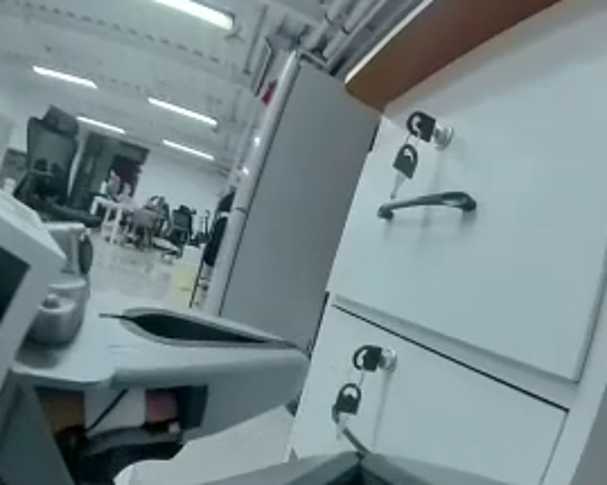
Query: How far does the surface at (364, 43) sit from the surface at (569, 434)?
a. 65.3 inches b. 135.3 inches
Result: b
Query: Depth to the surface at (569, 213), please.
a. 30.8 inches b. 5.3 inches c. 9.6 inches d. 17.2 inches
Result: b
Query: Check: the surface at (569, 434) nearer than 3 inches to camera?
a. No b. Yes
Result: a
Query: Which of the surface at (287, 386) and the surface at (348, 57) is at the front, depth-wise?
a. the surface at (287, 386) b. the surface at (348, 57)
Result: a
